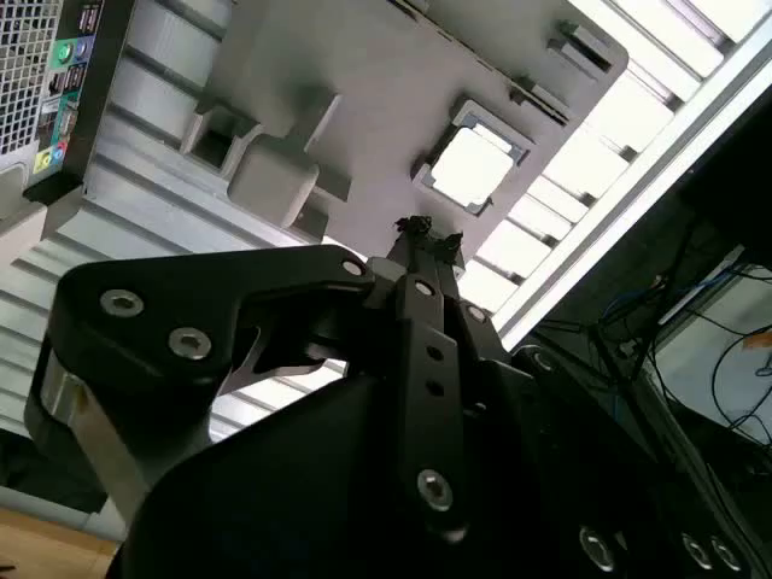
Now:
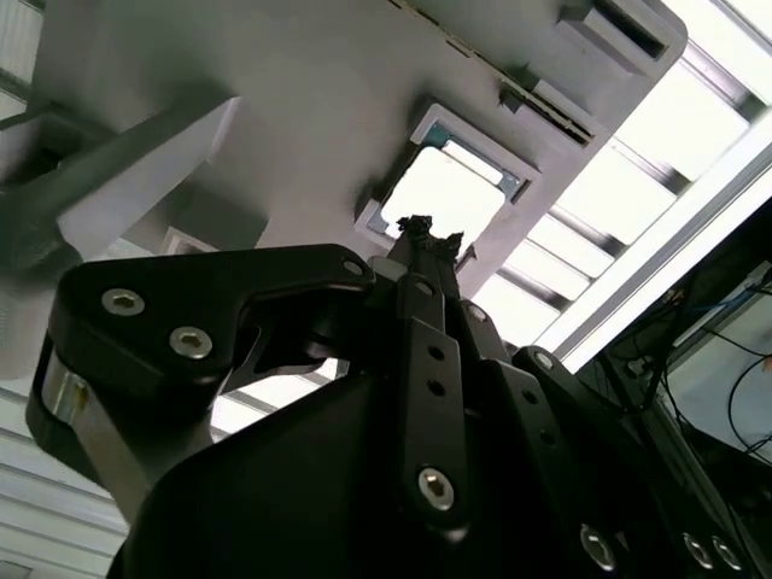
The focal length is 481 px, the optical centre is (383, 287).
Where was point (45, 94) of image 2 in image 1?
[212, 93]
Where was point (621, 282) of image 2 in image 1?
[593, 227]
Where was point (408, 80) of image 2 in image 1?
[451, 84]
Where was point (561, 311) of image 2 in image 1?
[551, 249]
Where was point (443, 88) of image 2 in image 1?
[473, 90]
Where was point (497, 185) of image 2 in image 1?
[508, 153]
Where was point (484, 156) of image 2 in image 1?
[499, 134]
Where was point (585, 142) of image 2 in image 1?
[564, 124]
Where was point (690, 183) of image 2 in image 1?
[638, 154]
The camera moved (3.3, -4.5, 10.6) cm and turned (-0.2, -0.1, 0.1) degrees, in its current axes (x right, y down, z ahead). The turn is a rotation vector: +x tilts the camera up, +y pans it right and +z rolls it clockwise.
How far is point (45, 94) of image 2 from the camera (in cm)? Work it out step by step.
Match in image 1: (212, 93)
Lens distortion: small
Corrected for the turn = (212, 93) rotated by (0.2, 0.1, -0.1) degrees = (212, 91)
Shift in x = 212 - 45 = 167 px
Pixels from centre = 212 - 383 = -171 px
Depth = (focal length * move right - pixels from centre * move ahead) / shift = (481 * 3.3 - (-171) * 10.6) / 167 = (1587.3 - (-1812.6)) / 167 = 3399.9 / 167 = 20.4 cm
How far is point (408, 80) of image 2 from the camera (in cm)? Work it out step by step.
Match in image 1: (451, 84)
Lens distortion: small
Corrected for the turn = (451, 84) rotated by (0.2, 0.1, -0.1) degrees = (452, 82)
Shift in x = 452 - 408 = 44 px
Pixels from centre = 452 - 383 = 69 px
Depth = (focal length * move right - pixels from centre * move ahead) / shift = (481 * 3.3 - 69 * 10.6) / 44 = (1587.3 - 731.4) / 44 = 855.9 / 44 = 19.5 cm
